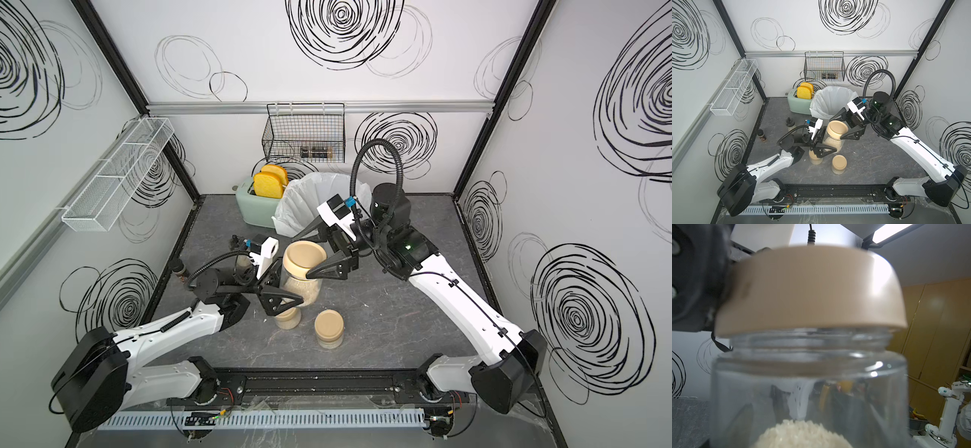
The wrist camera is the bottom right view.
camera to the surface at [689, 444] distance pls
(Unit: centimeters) ~37.0 centimeters.
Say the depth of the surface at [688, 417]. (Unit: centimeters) ~44.1 centimeters.
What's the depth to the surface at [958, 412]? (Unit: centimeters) ~76.7 centimeters.
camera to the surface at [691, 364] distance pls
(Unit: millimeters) ~536 millimeters.
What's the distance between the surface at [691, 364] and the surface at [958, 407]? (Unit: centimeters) ~128.4 centimeters.
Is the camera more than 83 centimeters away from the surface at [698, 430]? No.
